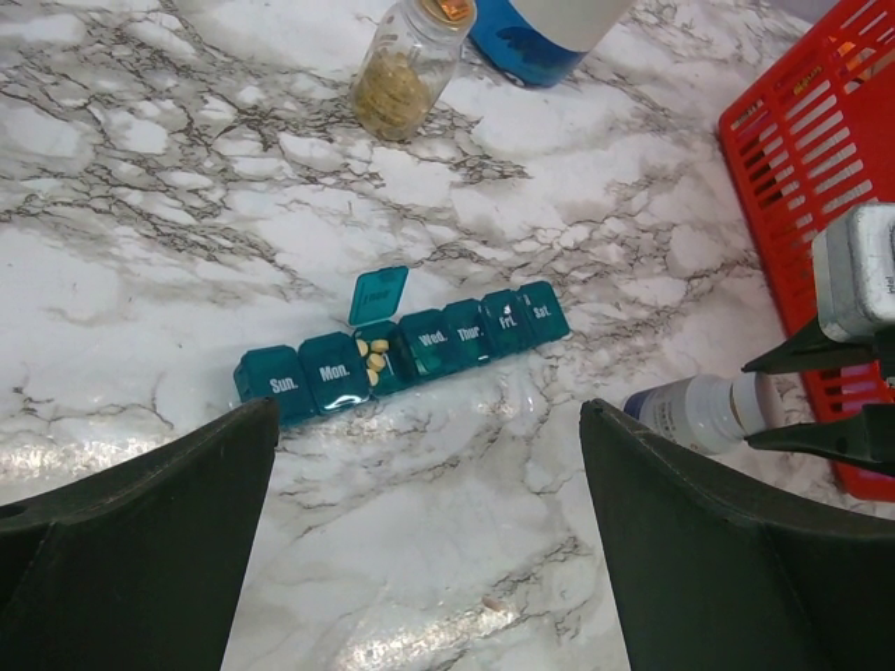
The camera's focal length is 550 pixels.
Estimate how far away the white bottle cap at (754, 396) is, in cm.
30.9
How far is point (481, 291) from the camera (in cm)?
36.4
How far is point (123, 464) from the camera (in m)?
0.097
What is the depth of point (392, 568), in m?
0.287
